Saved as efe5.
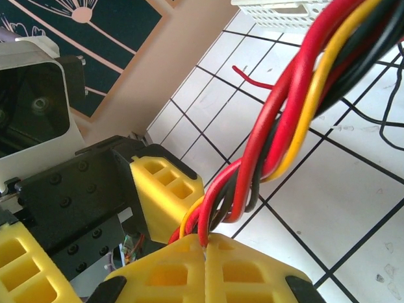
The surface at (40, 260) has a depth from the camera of 9 centimeters.
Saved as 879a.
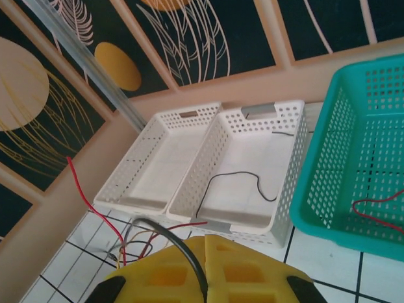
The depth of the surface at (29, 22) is 73 centimeters.
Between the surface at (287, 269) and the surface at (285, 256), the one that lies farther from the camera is the surface at (285, 256).
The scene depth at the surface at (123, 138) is 97 centimeters.
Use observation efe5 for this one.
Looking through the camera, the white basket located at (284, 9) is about 35 centimeters away.
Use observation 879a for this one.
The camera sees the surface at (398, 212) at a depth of 37 centimeters.
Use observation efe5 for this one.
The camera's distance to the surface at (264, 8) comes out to 37 centimeters.
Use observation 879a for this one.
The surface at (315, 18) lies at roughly 48 centimeters from the camera.
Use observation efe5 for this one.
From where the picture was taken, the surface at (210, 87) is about 52 centimeters away.
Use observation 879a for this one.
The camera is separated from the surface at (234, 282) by 7 centimeters.
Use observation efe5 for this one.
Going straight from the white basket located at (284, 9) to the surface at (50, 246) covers 38 centimeters.
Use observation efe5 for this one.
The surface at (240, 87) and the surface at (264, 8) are 12 centimeters apart.
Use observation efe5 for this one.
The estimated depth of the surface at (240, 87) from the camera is 45 centimeters.
